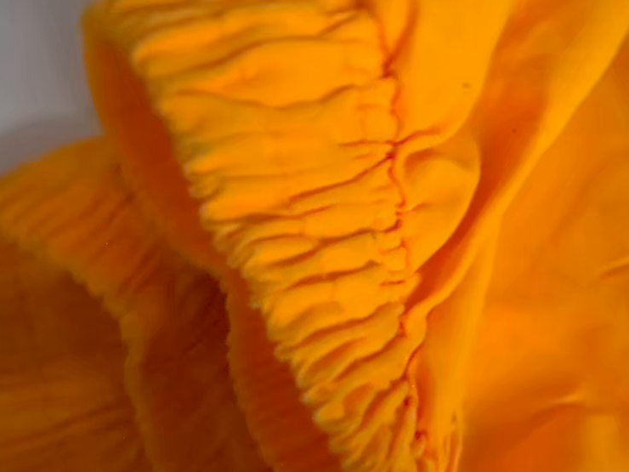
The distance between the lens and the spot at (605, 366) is 15.4 cm.
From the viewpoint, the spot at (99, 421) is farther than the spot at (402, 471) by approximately 5.3 cm.
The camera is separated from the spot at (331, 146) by 9.7 cm.
